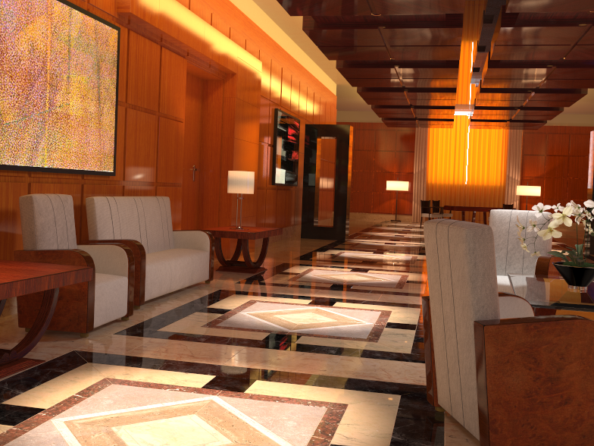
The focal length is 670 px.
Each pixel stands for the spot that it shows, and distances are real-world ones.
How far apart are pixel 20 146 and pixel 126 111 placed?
6.23ft

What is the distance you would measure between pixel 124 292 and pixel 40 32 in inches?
85.3

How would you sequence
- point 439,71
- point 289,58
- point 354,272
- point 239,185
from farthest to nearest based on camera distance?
point 289,58, point 439,71, point 354,272, point 239,185

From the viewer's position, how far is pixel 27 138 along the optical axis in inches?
205

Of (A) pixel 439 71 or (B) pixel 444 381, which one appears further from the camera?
(A) pixel 439 71

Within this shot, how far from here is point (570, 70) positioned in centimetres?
1143

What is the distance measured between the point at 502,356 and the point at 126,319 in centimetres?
333

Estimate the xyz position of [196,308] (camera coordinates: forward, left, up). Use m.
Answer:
(5.89, 0.88, -0.74)

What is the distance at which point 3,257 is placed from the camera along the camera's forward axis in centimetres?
509

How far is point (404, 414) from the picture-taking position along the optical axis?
330 centimetres

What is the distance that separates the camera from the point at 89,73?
604 cm

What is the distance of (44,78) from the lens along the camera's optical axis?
5.37 m

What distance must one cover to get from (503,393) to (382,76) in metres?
10.6

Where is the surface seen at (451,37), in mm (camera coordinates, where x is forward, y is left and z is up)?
(9346, -2162, 2597)

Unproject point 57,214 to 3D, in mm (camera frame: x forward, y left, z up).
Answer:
(4949, 1762, 65)

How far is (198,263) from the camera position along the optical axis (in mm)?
6915

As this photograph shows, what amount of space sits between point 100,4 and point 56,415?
4363 millimetres

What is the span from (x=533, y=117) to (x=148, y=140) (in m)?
13.6

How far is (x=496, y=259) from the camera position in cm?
607

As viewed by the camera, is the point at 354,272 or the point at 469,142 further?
the point at 469,142

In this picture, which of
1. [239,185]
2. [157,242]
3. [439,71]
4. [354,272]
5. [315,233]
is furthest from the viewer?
[315,233]

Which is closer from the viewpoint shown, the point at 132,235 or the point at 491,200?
the point at 132,235

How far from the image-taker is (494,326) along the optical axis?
2.65 metres
